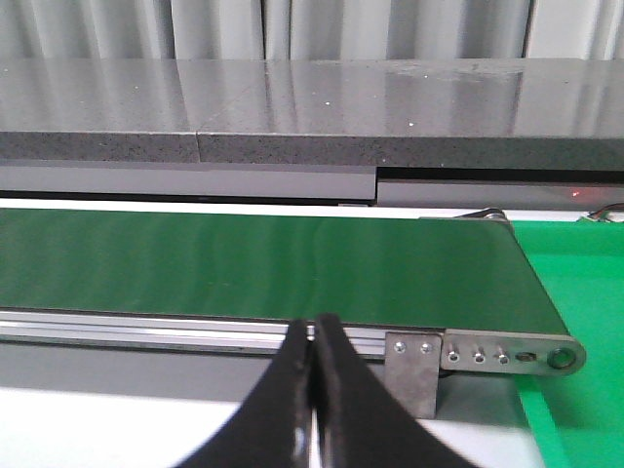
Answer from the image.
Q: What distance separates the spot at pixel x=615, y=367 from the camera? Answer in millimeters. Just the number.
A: 352
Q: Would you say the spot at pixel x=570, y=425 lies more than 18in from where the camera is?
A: No
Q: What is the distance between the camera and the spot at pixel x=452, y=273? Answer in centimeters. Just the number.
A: 34.5
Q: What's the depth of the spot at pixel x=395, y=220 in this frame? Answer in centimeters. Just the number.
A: 42.0
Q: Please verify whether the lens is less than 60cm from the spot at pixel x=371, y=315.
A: Yes
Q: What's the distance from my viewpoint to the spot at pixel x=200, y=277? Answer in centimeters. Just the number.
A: 34.8
